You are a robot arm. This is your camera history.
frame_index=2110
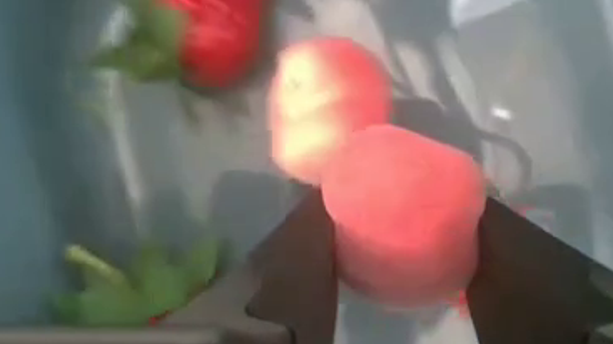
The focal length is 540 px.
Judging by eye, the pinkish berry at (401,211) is 8.9 centimeters from the camera.
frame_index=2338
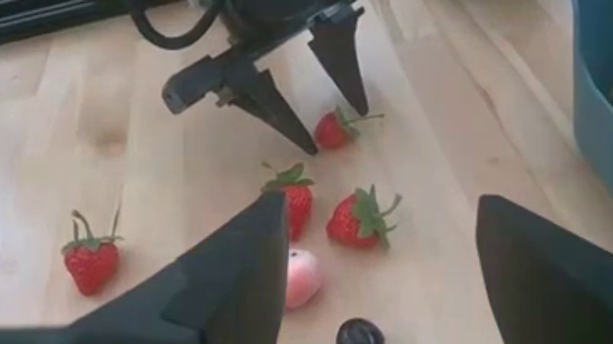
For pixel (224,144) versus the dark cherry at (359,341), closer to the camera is the dark cherry at (359,341).
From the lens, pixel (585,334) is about 7.0 centimeters away.
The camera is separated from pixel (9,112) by 50.9 centimeters.
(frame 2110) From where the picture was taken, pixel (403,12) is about 14.0 centimeters away.
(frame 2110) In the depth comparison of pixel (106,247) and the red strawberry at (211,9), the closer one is the red strawberry at (211,9).
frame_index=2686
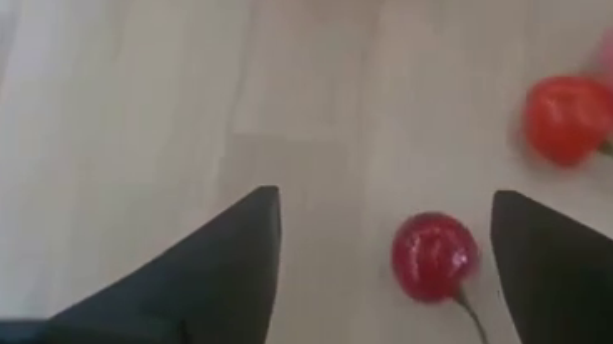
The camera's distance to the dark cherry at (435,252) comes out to 14.6 centimeters.
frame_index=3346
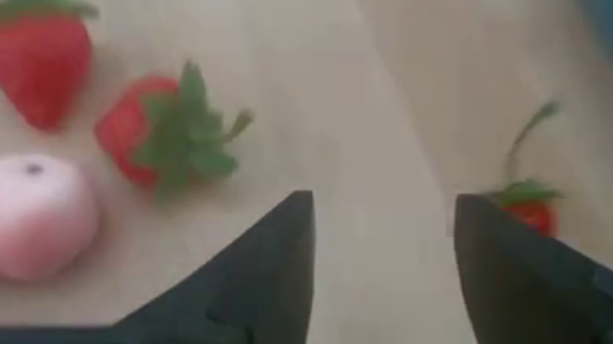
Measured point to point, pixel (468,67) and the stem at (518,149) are 3.6 centimeters apart.
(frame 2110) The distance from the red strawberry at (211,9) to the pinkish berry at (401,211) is 6.8 centimeters.
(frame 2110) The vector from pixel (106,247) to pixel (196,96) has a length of 4.6 centimeters.
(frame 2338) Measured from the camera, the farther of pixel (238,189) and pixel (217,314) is pixel (238,189).
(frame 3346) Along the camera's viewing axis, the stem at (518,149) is 18.4 centimeters out.
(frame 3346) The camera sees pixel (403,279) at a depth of 16.4 centimeters.
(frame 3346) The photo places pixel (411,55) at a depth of 19.7 centimeters.
